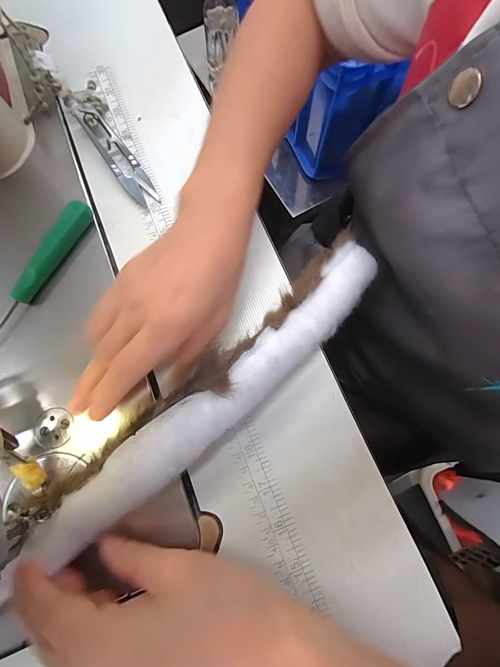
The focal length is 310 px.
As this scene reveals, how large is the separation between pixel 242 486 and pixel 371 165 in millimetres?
225

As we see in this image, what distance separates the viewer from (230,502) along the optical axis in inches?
7.99

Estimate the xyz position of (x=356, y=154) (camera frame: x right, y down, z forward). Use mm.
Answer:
(72, -122, 210)

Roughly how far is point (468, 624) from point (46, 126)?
0.493m

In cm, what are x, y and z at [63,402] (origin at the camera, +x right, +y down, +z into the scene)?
(-13.3, 4.9, 22.1)

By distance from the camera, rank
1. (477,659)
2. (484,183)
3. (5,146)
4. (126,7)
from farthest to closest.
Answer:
1. (126,7)
2. (5,146)
3. (477,659)
4. (484,183)

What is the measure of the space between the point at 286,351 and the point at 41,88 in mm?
302

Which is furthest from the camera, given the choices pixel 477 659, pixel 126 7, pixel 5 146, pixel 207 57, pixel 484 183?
pixel 207 57

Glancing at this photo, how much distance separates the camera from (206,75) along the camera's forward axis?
59.6 cm

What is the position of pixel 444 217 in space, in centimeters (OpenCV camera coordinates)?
(10.6, -6.3, 16.8)

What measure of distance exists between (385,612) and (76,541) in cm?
19.1

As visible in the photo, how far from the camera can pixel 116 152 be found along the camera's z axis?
26.1 cm

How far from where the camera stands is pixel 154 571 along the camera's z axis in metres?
0.160

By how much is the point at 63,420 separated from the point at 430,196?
27.0 cm

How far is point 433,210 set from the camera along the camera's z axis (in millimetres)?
171

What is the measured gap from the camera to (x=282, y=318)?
206 millimetres

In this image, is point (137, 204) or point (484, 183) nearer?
point (484, 183)

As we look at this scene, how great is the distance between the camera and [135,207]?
0.253m

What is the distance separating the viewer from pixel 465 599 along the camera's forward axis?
20.1cm

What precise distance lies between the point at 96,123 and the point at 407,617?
41.9cm

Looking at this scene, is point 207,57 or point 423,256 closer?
point 423,256

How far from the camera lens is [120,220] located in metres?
0.251

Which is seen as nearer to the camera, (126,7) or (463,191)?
(463,191)
